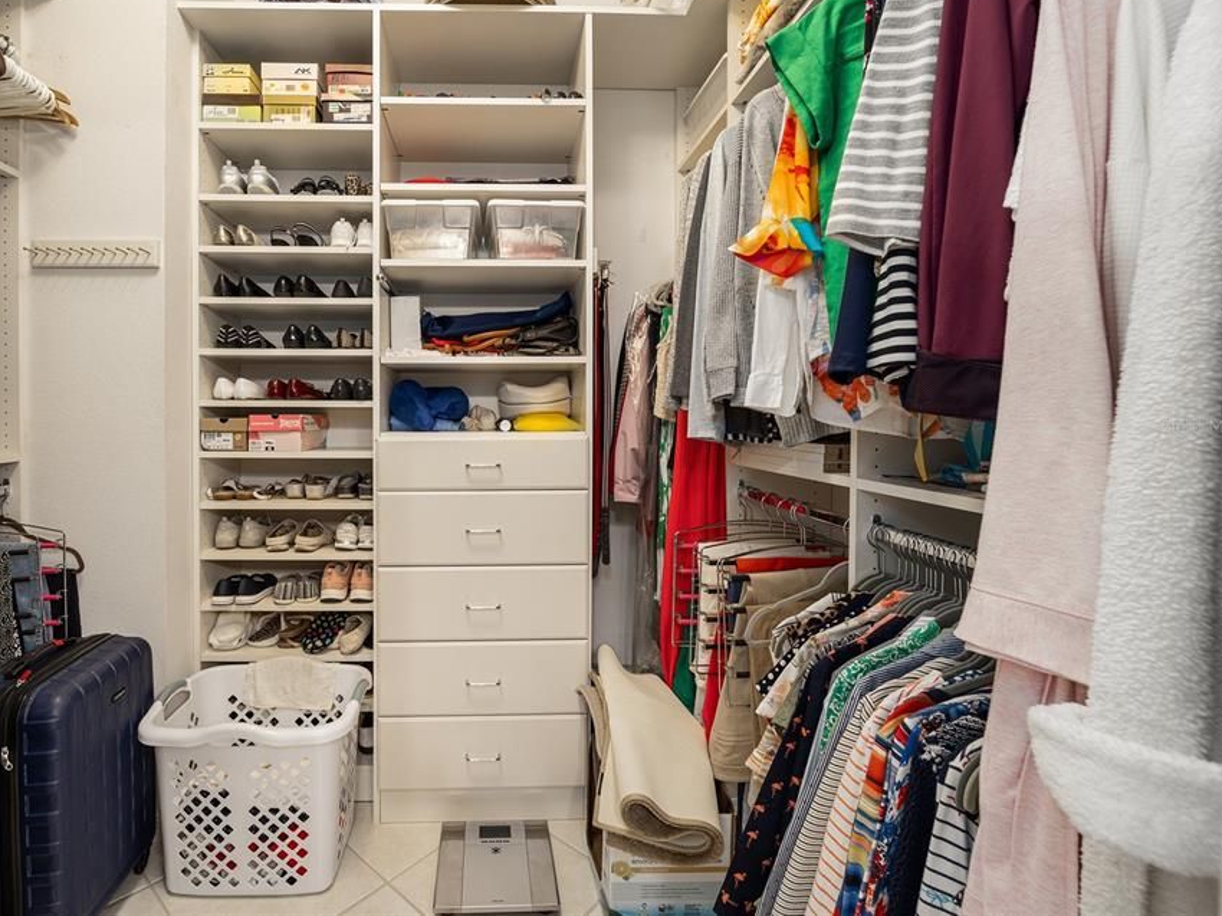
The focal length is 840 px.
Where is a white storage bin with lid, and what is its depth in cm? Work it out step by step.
Position in the image: (433, 229)
Opposite edges: (386, 229), (479, 229)
Apparent size = 479 - 386 = 93 px
Actual size ~ 27.4 cm
Distance = focal length * actual size / apparent size = 840 * 27.4 / 93 = 247.5 cm
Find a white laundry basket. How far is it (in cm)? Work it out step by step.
Position in the image: (255, 785)
Opposite edges: (246, 665), (246, 895)
Apparent size = 895 - 665 = 230 px
Actual size ~ 56.7 cm
Distance = focal length * actual size / apparent size = 840 * 56.7 / 230 = 207.1 cm
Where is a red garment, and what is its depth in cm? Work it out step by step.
Position in the image: (687, 515)
Opposite edges: (667, 683), (685, 410)
Apparent size = sqrt((685 - 667)**2 + (683 - 410)**2) = 274 px
Actual size ~ 75.4 cm
Distance = focal length * actual size / apparent size = 840 * 75.4 / 274 = 231.2 cm
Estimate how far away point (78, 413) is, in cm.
229.7
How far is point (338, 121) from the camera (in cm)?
248.8
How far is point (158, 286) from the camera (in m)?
2.286
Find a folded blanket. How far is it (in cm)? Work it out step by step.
Position in the image: (650, 771)
Opposite edges: (603, 646), (687, 857)
Apparent size = sqrt((687 - 603)**2 + (857 - 646)**2) = 227 px
Actual size ~ 52.9 cm
Distance = focal length * actual size / apparent size = 840 * 52.9 / 227 = 195.8 cm
